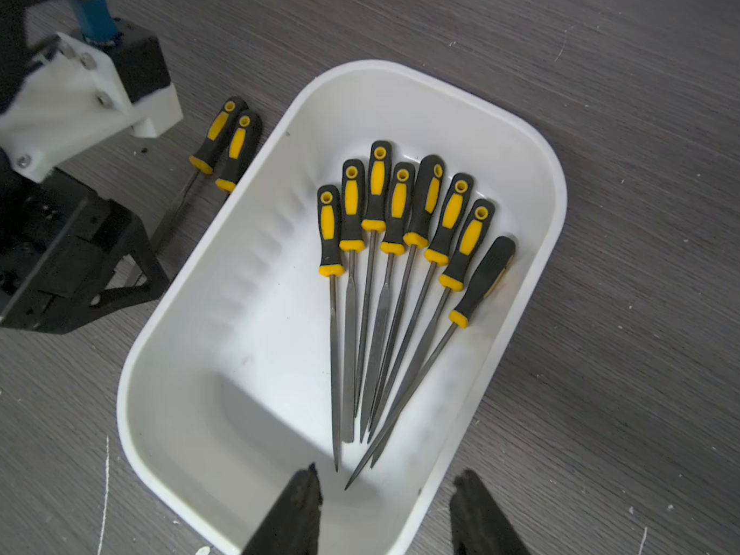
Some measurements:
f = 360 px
Prompt: how far is the black-and-yellow-handled steel file at (329, 216) off the gripper centerline, left or right, in meters?
Response: The horizontal offset in the image from the tool tip to the black-and-yellow-handled steel file at (329, 216) is 0.043 m left.

Prompt: At what distance from the camera does the white storage box at (225, 384) appear, in meters?
Response: The camera is separated from the white storage box at (225, 384) by 0.238 m.

Prompt: Should the end effector go left or right so it's aligned with the white storage box at (225, 384)?
Response: Relative to the end effector, the white storage box at (225, 384) falls on the left.

Prompt: For pointing straight at the black-and-yellow-handled steel file at (329, 216), is the needed shift up or down in the camera frame?
Response: Aiming the end effector at the black-and-yellow-handled steel file at (329, 216) requires, in the camera image, a move up.

Prompt: How far does the hand have to reach forward to get level with the black-and-yellow-handled steel file at (329, 216), in meters?
Response: For the fingertips to be even with the black-and-yellow-handled steel file at (329, 216), the arm must advance 0.169 m.

